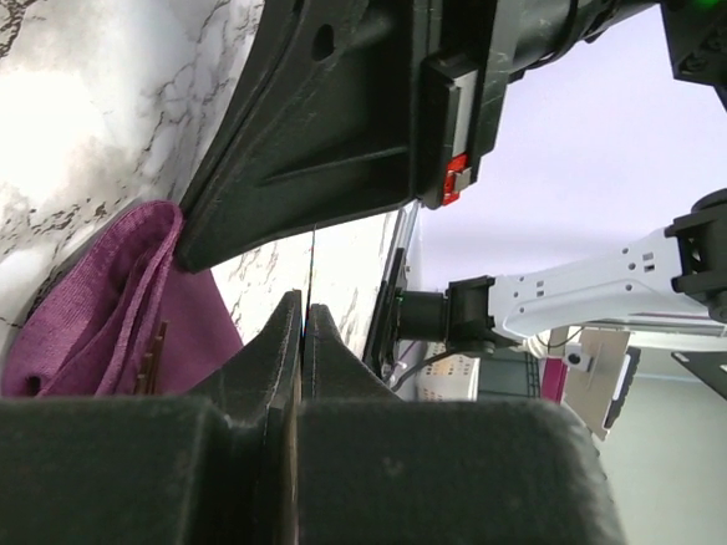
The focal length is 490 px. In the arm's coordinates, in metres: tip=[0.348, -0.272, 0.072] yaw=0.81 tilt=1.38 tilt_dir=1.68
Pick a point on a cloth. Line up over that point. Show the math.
Cloth: pixel (84, 342)
Going straight down, the gripper lands at: (182, 308)
Gap right in the picture ≈ -0.040 m
Gap up in the picture ≈ -0.003 m
Picture right, in the arm's axes = (cos(yaw), sin(yaw)) = (cos(0.81), sin(0.81)) = (0.689, 0.724)
Picture up, in the arm's axes = (-sin(yaw), cos(yaw)) = (-0.724, 0.689)
Move = gap right × picture right + gap up × picture up = -0.040 × (0.689, 0.724) + (-0.003) × (-0.724, 0.689) = (-0.025, -0.031) m
Goal = tip + move = (0.348, -0.272) + (-0.025, -0.031) = (0.323, -0.303) m
Length of the move = √((-0.025)² + (-0.031)²) = 0.040 m
Lined up before the move (within 0.02 m)? 0.040 ≥ 0.02, so no
